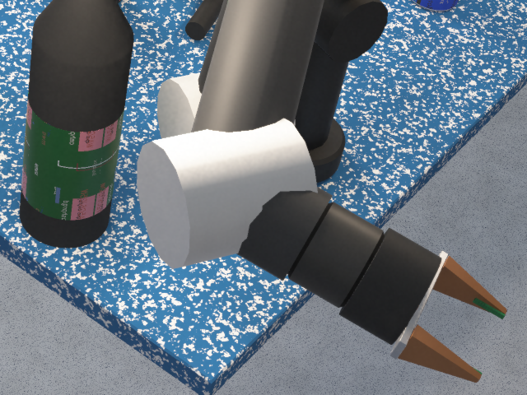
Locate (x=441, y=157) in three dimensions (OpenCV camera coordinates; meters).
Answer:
(0.195, -0.044, 1.581)

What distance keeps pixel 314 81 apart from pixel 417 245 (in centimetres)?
41.1

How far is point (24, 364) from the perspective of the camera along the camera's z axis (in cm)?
224.3

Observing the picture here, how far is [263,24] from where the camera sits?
1092mm

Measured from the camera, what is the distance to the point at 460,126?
162.0cm

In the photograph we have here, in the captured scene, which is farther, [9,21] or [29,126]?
[9,21]

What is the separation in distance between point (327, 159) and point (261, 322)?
8.35 inches

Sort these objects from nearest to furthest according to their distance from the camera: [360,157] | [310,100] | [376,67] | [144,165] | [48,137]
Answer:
[144,165] < [48,137] < [310,100] < [360,157] < [376,67]

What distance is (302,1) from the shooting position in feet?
3.645

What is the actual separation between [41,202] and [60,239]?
0.049 meters

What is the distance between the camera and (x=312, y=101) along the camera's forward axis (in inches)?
57.07

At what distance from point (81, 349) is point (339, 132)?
2.941 feet

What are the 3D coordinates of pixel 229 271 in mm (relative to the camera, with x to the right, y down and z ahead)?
(-33, 72, 1409)

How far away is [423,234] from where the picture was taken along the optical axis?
259.2 cm

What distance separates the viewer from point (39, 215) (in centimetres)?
136.9

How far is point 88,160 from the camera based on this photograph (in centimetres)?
131.4

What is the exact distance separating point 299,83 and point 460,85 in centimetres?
60.8

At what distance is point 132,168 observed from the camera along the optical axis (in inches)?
58.47

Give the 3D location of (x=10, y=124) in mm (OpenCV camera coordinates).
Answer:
(-263, -76, 1499)

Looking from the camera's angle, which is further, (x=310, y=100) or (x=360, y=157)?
(x=360, y=157)

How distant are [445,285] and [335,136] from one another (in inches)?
17.89

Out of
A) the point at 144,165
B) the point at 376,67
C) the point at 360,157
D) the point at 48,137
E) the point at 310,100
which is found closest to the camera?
the point at 144,165

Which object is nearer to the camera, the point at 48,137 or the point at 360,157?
the point at 48,137
